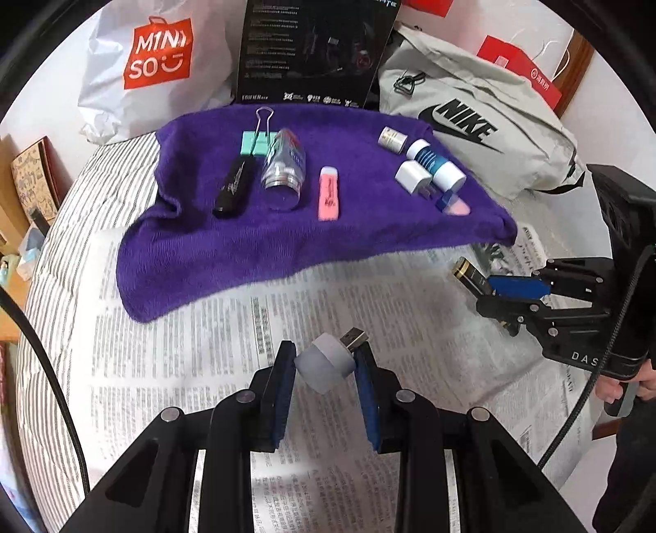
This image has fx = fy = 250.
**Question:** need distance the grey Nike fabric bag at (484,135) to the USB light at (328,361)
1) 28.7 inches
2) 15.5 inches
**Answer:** 2

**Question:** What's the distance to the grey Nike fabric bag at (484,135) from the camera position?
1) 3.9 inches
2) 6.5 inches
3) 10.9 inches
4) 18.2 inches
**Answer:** 3

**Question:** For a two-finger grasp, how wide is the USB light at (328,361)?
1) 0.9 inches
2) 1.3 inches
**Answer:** 1

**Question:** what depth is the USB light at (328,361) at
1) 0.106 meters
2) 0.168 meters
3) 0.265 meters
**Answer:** 1

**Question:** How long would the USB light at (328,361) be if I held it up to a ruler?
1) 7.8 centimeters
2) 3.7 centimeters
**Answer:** 2

